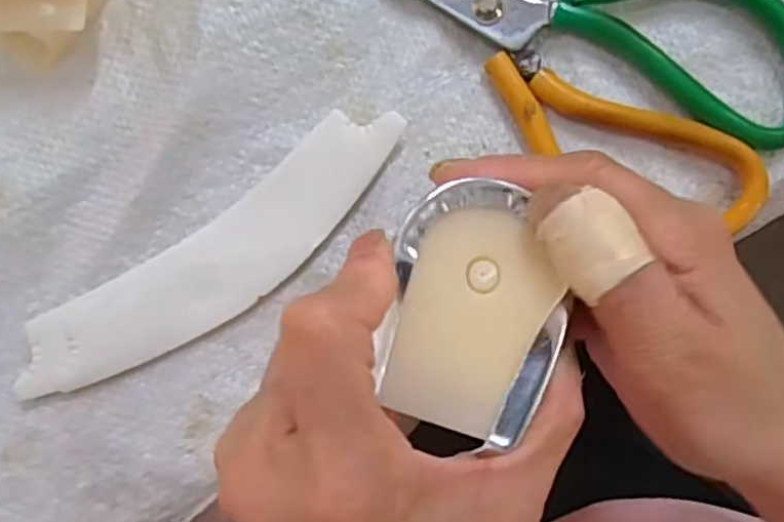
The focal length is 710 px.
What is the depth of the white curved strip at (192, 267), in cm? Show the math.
Opposite edges: (16, 396), (404, 129)
True size ≈ 17.6 cm
Size in the image = sqrt((404 - 16)^2 + (396 - 129)^2) = 471 px
Depth = focal length * true size / size in the image = 710 * 17.6 / 471 = 26.5 cm
